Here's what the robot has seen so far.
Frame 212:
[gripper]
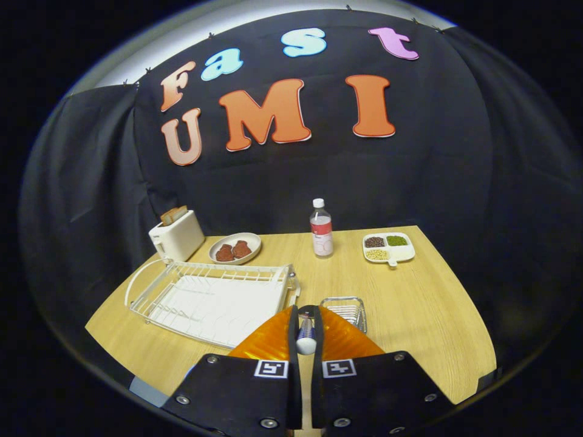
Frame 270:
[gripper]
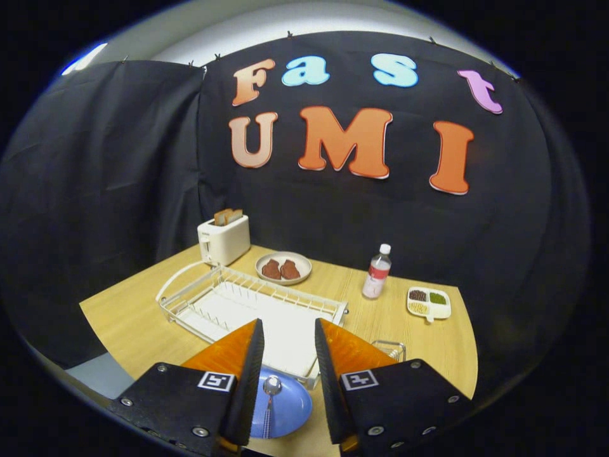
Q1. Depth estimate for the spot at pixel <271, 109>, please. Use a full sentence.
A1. From the viewpoint of this photo, the spot at pixel <271, 109> is 0.75 m away.

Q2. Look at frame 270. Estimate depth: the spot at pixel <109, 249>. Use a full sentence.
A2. Relative to the camera, the spot at pixel <109, 249> sits at a depth of 0.66 m.

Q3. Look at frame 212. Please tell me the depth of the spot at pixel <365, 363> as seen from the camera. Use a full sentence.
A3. The estimated depth of the spot at pixel <365, 363> from the camera is 0.06 m.

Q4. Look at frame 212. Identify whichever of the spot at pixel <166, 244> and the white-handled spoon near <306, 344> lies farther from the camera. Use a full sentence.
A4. Out of the spot at pixel <166, 244> and the white-handled spoon near <306, 344>, the one further from the camera is the spot at pixel <166, 244>.

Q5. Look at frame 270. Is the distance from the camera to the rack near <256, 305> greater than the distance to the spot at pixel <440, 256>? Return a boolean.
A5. false

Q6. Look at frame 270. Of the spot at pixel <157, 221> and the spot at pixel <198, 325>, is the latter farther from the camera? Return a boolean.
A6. false

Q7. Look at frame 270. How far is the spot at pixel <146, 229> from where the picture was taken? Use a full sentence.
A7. The camera's distance to the spot at pixel <146, 229> comes out to 0.83 m.

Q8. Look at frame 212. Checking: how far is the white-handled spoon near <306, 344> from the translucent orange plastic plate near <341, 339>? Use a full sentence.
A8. The straight-line distance between the white-handled spoon near <306, 344> and the translucent orange plastic plate near <341, 339> is 0.02 m.

